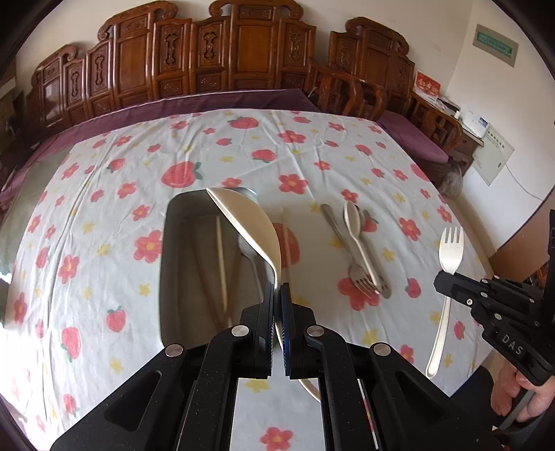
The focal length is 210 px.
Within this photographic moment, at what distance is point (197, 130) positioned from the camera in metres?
0.459

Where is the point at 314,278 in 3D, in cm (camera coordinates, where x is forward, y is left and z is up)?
(27.6, -4.9, -5.6)

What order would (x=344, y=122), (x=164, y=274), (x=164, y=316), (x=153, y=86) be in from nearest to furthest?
1. (x=164, y=316)
2. (x=164, y=274)
3. (x=344, y=122)
4. (x=153, y=86)

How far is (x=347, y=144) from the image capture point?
1.640 ft

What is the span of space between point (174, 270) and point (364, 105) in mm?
972

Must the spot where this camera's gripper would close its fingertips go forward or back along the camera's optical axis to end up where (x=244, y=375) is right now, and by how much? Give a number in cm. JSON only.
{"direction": "back", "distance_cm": 6.5}

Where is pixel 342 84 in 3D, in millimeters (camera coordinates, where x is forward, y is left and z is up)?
(714, -278, 649)

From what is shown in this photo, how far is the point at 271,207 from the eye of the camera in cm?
33.7

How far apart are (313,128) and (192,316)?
53.1 centimetres

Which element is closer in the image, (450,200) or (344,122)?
(344,122)

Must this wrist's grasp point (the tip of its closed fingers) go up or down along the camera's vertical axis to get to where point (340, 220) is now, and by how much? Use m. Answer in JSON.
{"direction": "up", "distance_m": 0.061}

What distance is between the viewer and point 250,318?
0.289 feet

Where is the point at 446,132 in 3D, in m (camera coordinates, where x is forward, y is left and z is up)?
(0.893, -1.060, 0.651)

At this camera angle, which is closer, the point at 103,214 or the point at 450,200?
the point at 103,214

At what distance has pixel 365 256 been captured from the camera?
0.975 ft

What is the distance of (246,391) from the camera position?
0.605 feet

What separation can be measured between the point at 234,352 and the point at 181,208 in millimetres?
251

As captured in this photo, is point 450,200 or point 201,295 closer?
point 201,295

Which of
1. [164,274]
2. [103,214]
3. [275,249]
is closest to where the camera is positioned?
[275,249]

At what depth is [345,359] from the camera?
62mm

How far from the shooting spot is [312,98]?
37.53 inches

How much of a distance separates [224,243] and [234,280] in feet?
0.188

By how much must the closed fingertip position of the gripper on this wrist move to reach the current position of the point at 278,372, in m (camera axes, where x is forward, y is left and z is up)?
(0.071, -0.001, -0.116)

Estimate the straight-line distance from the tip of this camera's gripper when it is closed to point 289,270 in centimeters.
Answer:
14.8

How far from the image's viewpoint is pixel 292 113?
57.1cm

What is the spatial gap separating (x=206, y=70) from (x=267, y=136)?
2.792 ft

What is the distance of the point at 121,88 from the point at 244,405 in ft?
4.811
